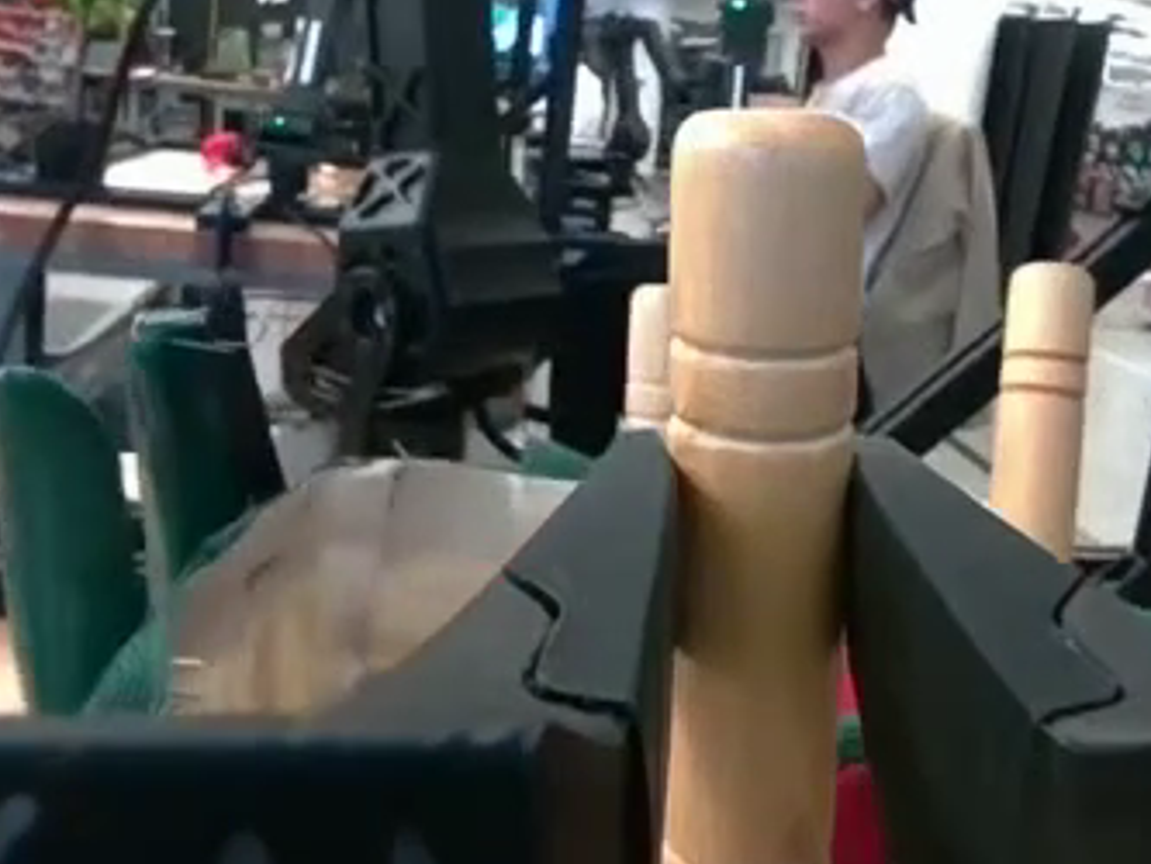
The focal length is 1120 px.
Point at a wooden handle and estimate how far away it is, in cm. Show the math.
Pixel: (1052, 288)
Edges: (996, 405), (1083, 412)
Span in the image = √((1083 - 996)² + (412 - 405)²) = 87 px
Real span ≈ 1.7 cm
Distance from the camera = focal length × real span / span in the image = 1120 × 1.7 / 87 = 21.9 cm
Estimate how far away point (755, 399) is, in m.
0.09
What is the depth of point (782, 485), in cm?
9.5
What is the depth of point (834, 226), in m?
0.09
